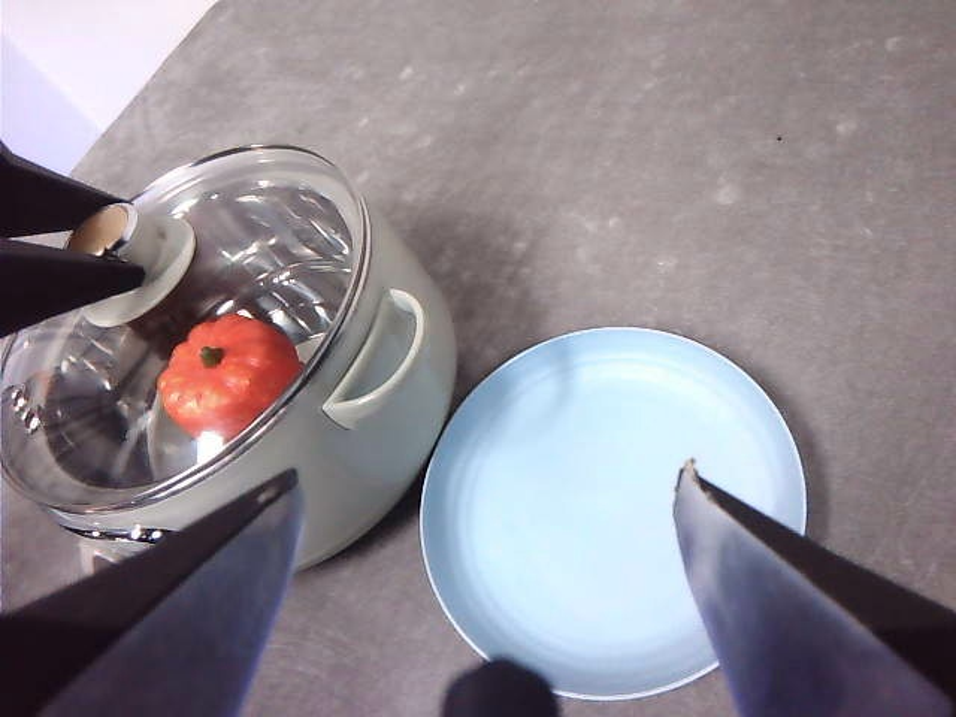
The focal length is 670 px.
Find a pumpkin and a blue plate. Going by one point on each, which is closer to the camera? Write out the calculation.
Pumpkin: at (233, 365), depth ≈ 37.7 cm
Blue plate: at (559, 613), depth ≈ 8.3 cm
Depths: 8.3 < 37.7
Closer to the camera: blue plate
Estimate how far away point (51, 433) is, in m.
0.371
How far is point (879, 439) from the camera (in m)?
0.338
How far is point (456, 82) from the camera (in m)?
0.630
